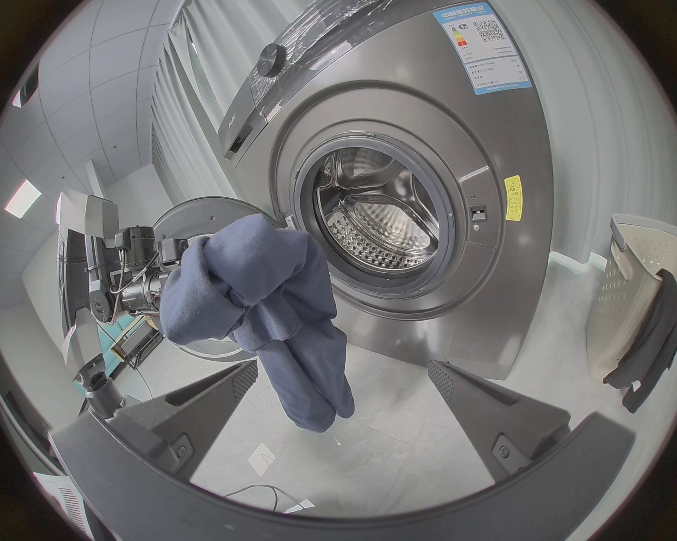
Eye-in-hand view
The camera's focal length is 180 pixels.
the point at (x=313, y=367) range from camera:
258 mm
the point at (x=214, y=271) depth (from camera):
140 mm
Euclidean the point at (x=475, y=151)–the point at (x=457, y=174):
37 mm
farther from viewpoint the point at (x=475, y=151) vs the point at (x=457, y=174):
the point at (x=457, y=174)
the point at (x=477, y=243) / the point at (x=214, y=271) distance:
313 mm
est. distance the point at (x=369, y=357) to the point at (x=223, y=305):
597 mm
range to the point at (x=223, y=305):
132 mm
